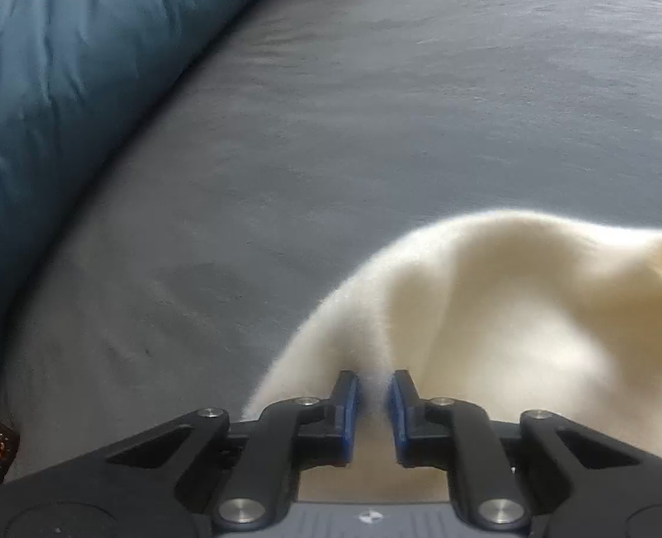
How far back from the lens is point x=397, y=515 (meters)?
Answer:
0.057
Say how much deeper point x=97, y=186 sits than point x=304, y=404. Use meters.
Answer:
0.337
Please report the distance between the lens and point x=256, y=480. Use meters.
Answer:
0.067
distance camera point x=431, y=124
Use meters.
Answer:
0.265
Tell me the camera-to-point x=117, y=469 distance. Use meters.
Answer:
0.066
